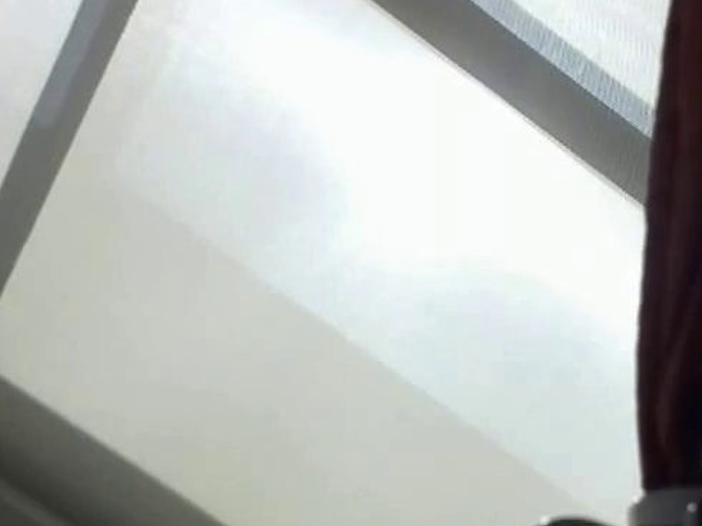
### What's the distance from my viewpoint to the point at (x=203, y=463) (centimetres)? Leave out the unit.
127.5

### Where along the depth axis is the point at (x=455, y=415), counting from the camera (centimetres)? Leave out the unit.
114.4

### From the camera's point of view, is the point at (x=436, y=3) more than 40 cm away? Reply YES or NO.
YES

